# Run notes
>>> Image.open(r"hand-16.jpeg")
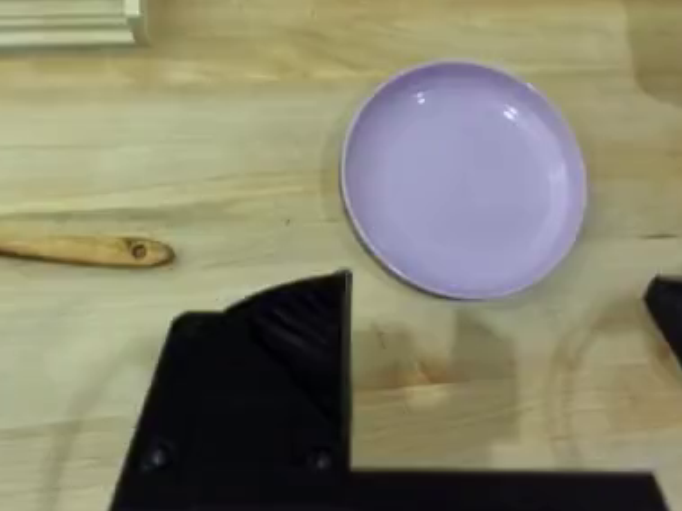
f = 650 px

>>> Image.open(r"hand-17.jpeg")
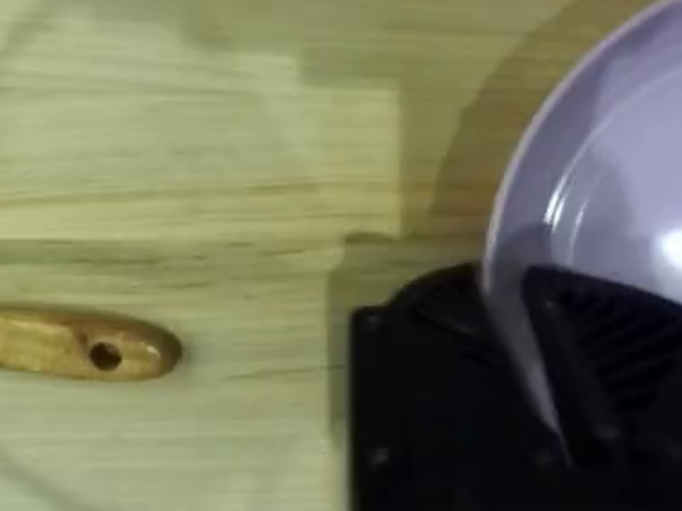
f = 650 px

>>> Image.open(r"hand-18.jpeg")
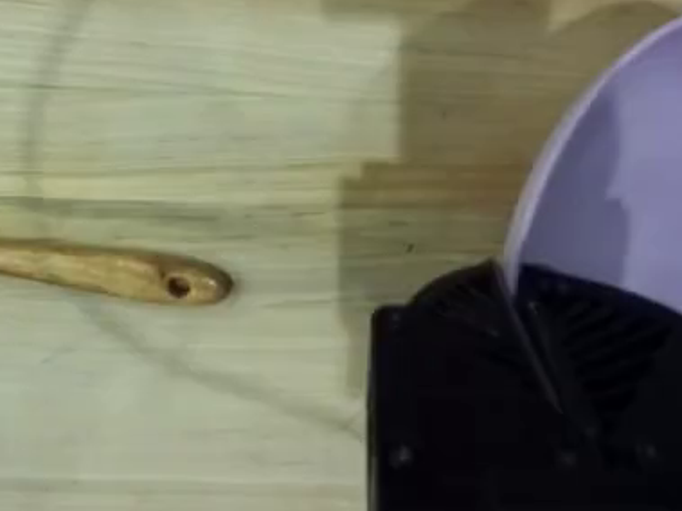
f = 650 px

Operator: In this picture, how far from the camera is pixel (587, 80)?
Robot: 0.268 meters
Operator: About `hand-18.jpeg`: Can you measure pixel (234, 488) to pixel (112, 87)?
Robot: 0.192 meters
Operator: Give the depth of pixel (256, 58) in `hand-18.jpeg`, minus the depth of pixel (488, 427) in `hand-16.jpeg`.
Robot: -0.175 meters
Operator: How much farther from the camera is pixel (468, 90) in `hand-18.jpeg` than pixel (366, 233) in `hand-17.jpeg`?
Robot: 0.059 meters
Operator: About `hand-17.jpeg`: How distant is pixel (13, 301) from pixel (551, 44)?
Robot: 0.188 meters
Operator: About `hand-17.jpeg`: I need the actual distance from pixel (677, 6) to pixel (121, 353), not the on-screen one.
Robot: 0.194 meters
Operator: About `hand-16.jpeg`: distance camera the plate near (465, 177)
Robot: 0.477 meters
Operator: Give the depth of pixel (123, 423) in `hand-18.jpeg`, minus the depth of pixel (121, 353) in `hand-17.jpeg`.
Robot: 0.104 meters
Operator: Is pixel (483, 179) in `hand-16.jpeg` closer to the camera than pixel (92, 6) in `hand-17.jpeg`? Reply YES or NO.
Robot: NO
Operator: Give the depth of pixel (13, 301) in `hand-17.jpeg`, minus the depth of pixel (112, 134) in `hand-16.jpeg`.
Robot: -0.247 meters
